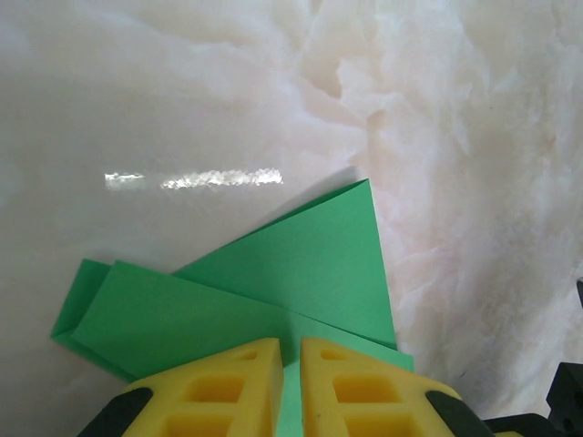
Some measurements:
**Question:** Pixel 489,127 — depth, in inches? Round it.
**Answer:** 6 inches

**Question:** Depth order question: does pixel 278,269 come after pixel 162,100 going away from the camera?
**Answer:** yes

**Question:** Depth of pixel 116,251 from the viewer, in inches? Round it.
**Answer:** 3 inches

